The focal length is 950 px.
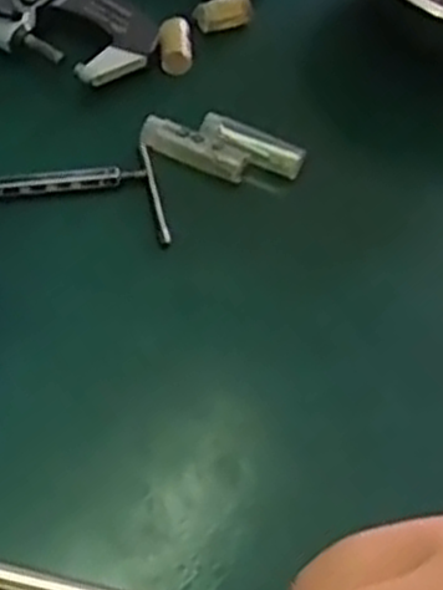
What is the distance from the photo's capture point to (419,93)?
417mm

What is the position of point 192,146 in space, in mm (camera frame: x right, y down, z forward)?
(-11, -58, 367)

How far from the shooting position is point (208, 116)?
0.374 metres

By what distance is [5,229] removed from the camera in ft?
1.151

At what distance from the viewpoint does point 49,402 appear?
1.077 feet

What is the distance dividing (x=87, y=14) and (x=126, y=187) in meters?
0.086

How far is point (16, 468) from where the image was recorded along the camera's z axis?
31.4 centimetres

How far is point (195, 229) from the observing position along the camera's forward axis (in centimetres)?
36.6

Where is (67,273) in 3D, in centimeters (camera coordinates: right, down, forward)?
(-5.7, -0.8, 34.9)

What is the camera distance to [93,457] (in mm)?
319

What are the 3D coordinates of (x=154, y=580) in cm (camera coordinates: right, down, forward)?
(-2.0, 8.4, 29.5)

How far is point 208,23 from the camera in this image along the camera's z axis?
40.5 cm

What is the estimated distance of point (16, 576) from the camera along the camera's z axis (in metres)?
0.284

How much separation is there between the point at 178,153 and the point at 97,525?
14.4cm
